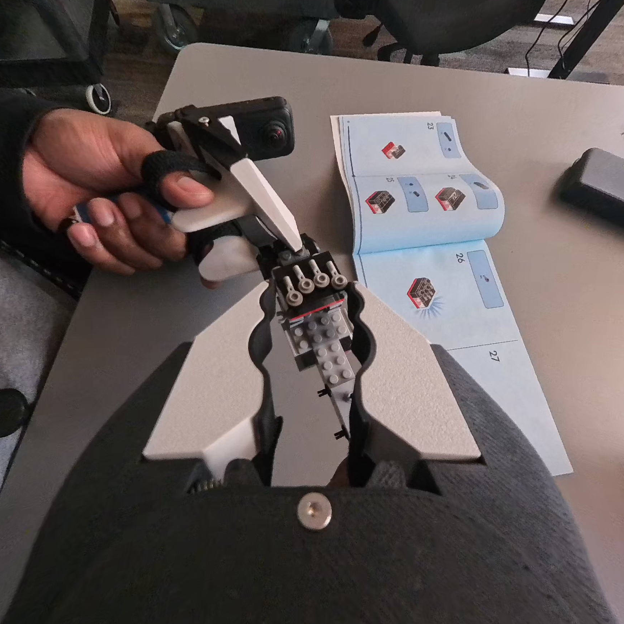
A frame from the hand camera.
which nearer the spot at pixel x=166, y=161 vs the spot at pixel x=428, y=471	The spot at pixel x=428, y=471
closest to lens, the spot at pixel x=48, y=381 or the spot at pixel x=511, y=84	The spot at pixel x=48, y=381
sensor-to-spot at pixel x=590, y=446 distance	215 mm
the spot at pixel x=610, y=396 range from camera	227 mm
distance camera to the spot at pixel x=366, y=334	101 mm
